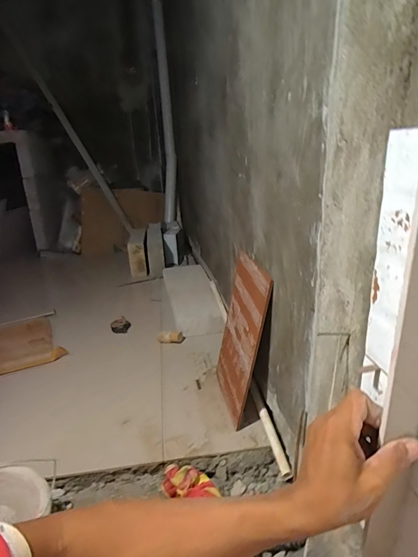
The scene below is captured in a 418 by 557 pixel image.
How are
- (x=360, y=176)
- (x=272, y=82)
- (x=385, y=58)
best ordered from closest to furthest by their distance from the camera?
(x=385, y=58), (x=360, y=176), (x=272, y=82)

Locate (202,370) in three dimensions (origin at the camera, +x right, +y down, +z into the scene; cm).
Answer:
(-2.1, 29.9, 115.0)

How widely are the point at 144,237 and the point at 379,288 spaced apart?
72.09 inches

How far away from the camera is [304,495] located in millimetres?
326

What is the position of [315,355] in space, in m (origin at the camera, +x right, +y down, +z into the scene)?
(0.177, 0.130, 0.593)

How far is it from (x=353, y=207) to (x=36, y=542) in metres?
0.47

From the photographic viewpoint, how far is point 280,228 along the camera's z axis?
0.70m

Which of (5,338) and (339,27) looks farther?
(5,338)

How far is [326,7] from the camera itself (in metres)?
0.45

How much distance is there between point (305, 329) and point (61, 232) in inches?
91.64

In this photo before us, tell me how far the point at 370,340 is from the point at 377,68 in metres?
0.30

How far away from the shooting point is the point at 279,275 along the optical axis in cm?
73.6

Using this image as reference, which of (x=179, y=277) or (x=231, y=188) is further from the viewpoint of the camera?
(x=179, y=277)

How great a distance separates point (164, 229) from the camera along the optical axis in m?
2.25

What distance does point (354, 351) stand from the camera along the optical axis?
1.561ft

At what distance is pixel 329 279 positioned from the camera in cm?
52.0

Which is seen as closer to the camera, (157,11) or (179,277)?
(179,277)

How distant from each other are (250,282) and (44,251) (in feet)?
7.07

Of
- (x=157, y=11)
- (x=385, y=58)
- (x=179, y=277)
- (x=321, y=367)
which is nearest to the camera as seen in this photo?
(x=385, y=58)

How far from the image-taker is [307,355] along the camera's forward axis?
0.62 meters

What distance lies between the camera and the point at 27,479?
0.70 metres

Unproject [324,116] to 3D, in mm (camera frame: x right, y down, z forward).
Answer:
(158, -221, 483)

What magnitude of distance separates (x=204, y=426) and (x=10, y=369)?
728 millimetres
